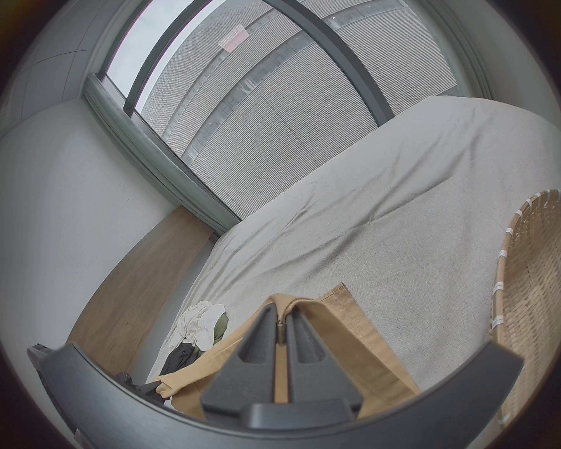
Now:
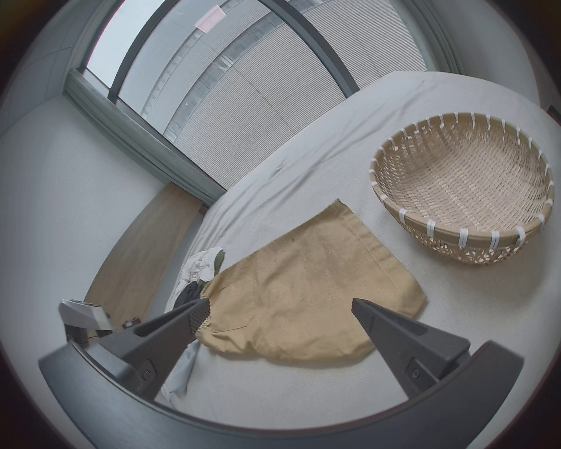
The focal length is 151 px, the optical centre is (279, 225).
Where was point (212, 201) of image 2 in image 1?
[223, 231]
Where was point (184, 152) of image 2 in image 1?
[197, 175]
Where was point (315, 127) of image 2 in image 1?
[347, 159]
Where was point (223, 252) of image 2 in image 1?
[226, 316]
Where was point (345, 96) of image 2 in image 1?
[378, 124]
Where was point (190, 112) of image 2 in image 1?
[206, 133]
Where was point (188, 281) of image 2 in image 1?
[183, 337]
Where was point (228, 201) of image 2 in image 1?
[239, 237]
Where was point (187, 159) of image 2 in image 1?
[200, 183]
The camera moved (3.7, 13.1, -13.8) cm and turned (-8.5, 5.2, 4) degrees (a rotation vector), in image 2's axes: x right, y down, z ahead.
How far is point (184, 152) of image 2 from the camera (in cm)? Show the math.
Match in image 1: (197, 175)
Lens distortion: too large to triangulate
Depth ≈ 118.8 cm
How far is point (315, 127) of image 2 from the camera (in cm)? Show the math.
Match in image 1: (347, 159)
Lens distortion: too large to triangulate
Depth ≈ 76.9 cm
